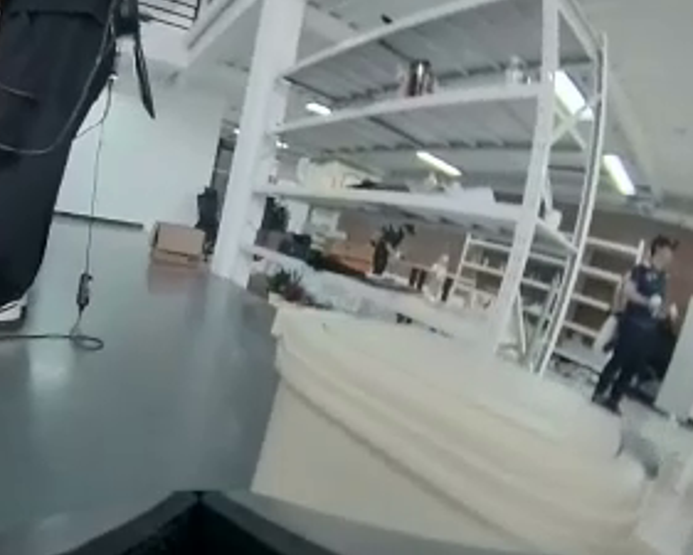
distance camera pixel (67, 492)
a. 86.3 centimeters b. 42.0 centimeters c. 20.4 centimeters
b
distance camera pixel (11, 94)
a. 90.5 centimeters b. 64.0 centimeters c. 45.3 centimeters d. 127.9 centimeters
b
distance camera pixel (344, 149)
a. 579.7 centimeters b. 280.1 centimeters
b
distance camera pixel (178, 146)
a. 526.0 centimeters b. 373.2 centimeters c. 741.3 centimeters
a
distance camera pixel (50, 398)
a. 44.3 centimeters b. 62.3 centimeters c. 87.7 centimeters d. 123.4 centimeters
b
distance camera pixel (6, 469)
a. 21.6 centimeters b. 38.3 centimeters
b
